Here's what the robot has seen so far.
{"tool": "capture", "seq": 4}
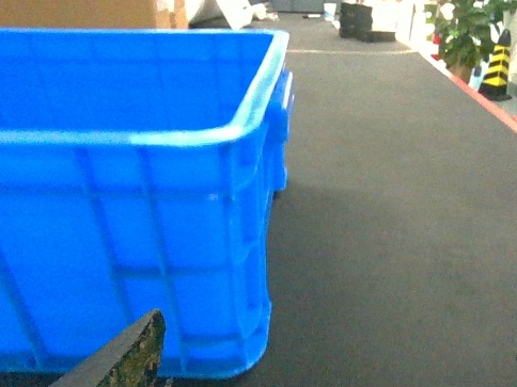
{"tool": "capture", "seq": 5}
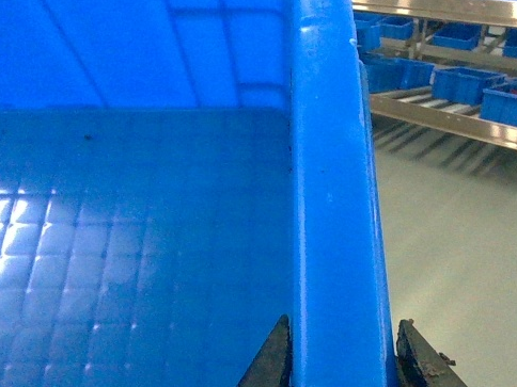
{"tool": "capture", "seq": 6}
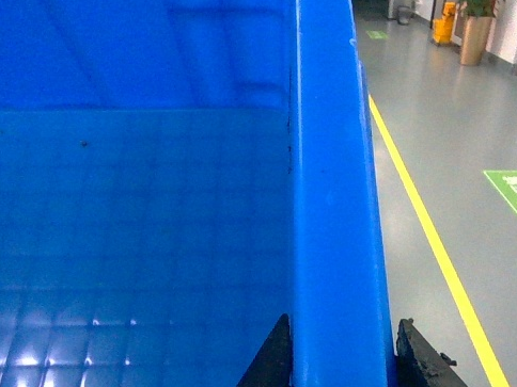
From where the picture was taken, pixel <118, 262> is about 25.4 centimeters away.
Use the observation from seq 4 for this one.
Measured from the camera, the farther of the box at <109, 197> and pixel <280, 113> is pixel <280, 113>.
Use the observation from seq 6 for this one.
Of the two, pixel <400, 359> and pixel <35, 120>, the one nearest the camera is pixel <400, 359>.
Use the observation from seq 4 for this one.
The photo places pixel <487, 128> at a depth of 74.3 centimeters.
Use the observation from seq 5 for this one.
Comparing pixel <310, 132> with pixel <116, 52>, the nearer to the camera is pixel <310, 132>.
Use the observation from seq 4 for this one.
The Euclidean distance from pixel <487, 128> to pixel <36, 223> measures 74.7 centimeters.
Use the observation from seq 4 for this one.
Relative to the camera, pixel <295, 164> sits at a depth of 59.8 centimeters.
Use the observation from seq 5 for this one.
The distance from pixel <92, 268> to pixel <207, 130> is 11.1 centimeters.
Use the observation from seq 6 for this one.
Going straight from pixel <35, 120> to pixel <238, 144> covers 13.9 centimeters.
